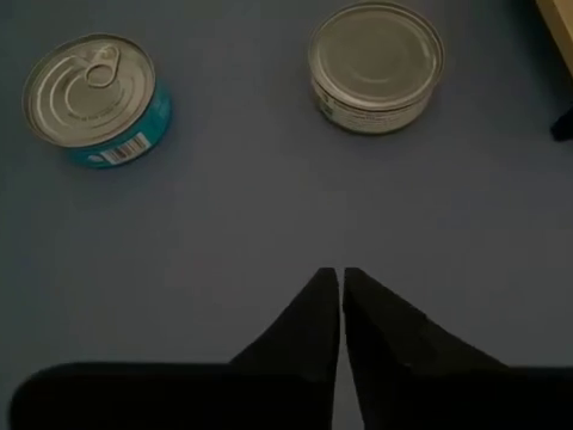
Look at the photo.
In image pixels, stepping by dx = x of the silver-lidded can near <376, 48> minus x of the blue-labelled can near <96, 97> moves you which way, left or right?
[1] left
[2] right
[2]
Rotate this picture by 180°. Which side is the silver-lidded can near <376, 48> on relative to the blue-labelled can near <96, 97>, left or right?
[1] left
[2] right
[1]
